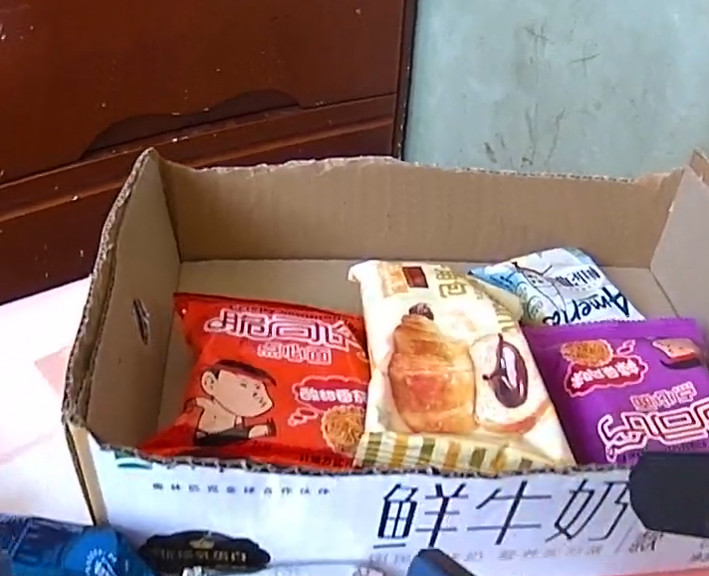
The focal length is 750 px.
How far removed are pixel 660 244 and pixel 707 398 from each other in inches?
6.08

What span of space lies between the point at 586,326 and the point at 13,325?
273 mm

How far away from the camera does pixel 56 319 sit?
0.349m

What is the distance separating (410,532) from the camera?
22.1 centimetres

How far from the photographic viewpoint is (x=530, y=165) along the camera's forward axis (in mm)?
618

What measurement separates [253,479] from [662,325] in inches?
8.44

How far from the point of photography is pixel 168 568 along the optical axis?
0.733 feet

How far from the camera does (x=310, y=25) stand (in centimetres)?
61.2

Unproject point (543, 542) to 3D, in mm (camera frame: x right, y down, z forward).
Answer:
(65, 82, 232)

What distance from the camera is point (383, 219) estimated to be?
1.236 ft

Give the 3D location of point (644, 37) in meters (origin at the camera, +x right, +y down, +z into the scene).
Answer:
(0.210, -0.179, 0.478)

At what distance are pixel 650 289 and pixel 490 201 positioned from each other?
0.109 m

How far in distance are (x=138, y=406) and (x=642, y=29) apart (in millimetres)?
428

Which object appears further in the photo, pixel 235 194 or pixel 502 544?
pixel 235 194

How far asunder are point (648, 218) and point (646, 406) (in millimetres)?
156

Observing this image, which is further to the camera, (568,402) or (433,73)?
(433,73)

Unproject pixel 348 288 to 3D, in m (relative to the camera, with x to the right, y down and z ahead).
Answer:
(-0.003, 0.000, 0.370)

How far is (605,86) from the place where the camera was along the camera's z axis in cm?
52.4

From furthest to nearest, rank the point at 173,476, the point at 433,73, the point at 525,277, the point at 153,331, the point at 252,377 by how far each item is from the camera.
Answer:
the point at 433,73
the point at 525,277
the point at 153,331
the point at 252,377
the point at 173,476

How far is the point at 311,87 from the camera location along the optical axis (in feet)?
2.137

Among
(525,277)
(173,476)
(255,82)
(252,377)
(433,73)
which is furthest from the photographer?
(433,73)

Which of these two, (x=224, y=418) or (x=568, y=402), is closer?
(x=224, y=418)

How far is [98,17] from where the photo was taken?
50.4 centimetres
